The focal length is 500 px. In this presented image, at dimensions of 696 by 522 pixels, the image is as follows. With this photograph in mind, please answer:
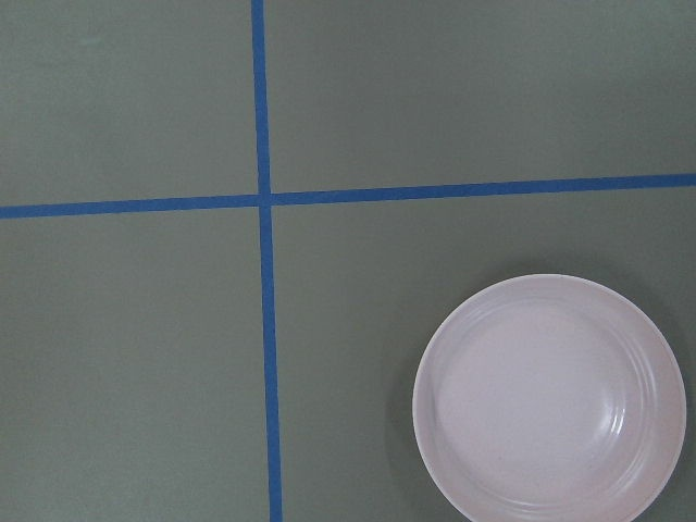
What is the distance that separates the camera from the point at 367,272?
0.414m

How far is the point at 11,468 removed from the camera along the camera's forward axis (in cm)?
42.5

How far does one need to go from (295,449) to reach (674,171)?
0.379m

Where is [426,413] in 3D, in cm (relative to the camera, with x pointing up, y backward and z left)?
(-11.8, -39.5, -6.2)

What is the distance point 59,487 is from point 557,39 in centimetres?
55.6

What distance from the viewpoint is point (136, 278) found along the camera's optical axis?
424 mm

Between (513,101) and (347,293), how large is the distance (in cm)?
20.7

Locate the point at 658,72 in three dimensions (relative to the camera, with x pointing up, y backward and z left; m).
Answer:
(0.154, -0.406, -0.251)

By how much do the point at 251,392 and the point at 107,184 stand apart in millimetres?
214

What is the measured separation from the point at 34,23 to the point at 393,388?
43.9 centimetres

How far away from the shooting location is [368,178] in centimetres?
41.6

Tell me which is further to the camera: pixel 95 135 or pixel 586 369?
pixel 95 135

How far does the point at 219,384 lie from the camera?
41.7 centimetres

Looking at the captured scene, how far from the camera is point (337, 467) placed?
0.411 m

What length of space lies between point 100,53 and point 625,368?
1.652 feet

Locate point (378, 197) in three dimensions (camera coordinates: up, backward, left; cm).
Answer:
(5.4, -41.5, -2.5)

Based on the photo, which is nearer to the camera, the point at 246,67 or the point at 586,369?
the point at 586,369

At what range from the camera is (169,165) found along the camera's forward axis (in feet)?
1.396

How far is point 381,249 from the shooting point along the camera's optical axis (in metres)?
0.414

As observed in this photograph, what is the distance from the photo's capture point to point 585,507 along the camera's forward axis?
389 millimetres
